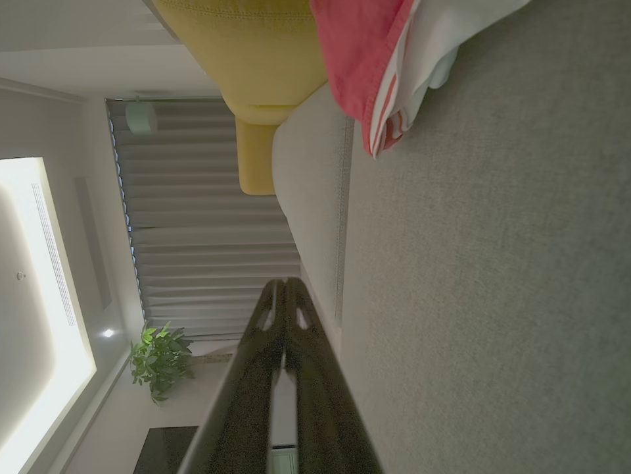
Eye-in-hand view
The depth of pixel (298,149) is 100 cm.
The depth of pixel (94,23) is 159 cm.
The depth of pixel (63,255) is 265 cm.
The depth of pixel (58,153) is 284 cm.
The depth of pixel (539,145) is 14 cm.
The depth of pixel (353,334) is 38 cm.
